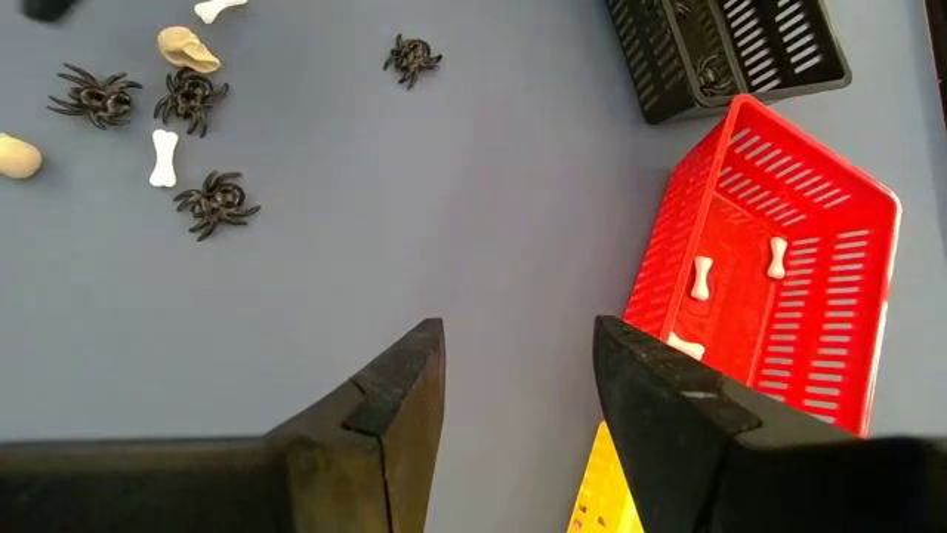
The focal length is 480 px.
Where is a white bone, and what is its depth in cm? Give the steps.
Location: (163, 178)
Opposite edges: (162, 185), (166, 130)
Apparent span = sqrt((166 - 162)^2 + (185 - 130)^2) = 55 px
Physical span: about 2.5 cm
Depth = focal length * physical span / apparent span = 480 * 2.5 / 55 = 21.8 cm
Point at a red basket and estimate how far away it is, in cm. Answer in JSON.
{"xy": [787, 332], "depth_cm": 26.7}
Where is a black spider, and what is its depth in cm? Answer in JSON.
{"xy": [99, 98], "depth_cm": 20.6}
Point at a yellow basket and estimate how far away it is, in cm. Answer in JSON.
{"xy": [594, 511], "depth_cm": 20.6}
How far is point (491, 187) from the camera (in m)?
0.25
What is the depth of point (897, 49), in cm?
37.3
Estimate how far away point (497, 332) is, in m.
0.24
